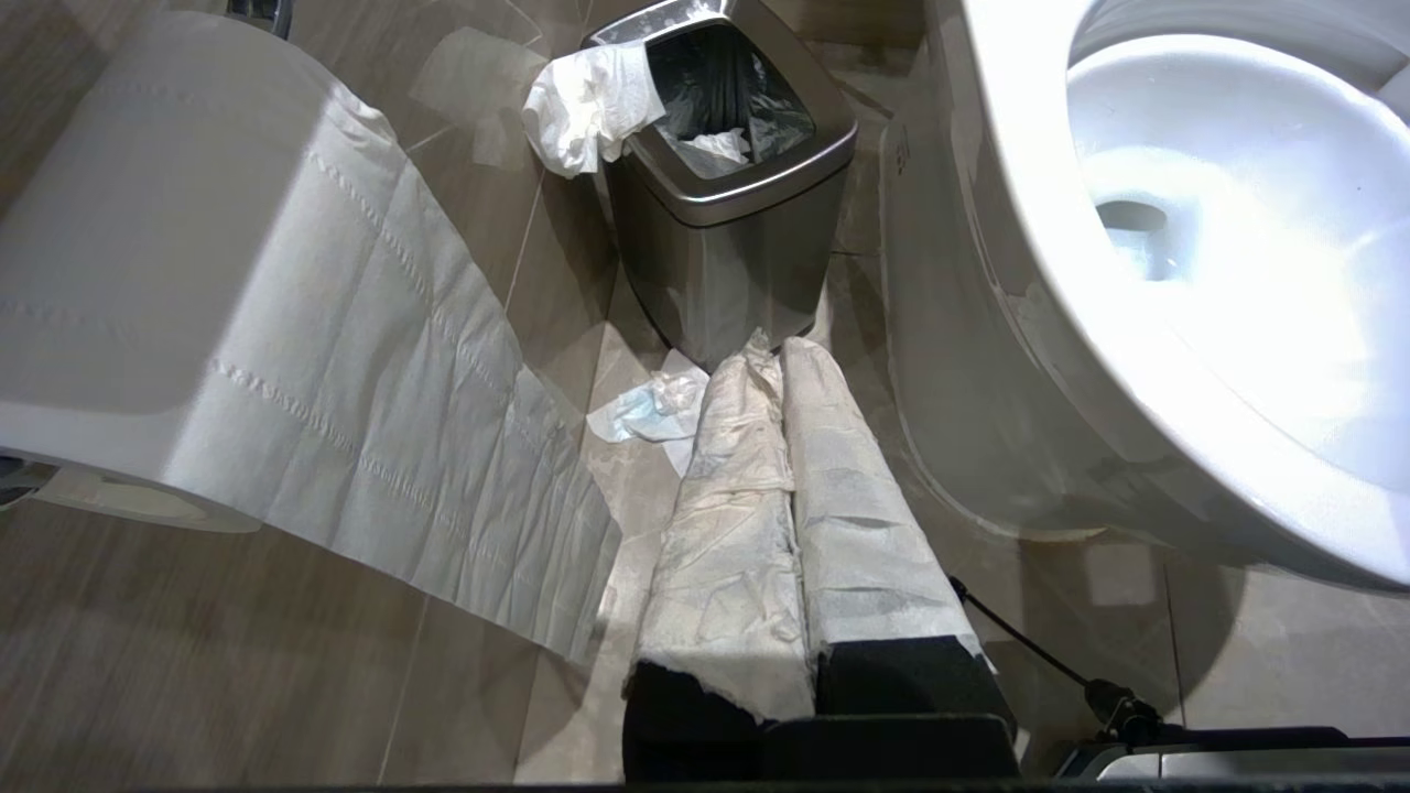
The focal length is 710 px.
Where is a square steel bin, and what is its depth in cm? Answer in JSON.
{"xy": [727, 220], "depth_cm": 58.1}
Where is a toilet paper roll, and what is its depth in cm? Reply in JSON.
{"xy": [165, 274], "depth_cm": 14.3}
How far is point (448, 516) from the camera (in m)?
0.25
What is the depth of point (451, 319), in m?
0.24
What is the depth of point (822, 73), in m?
0.62
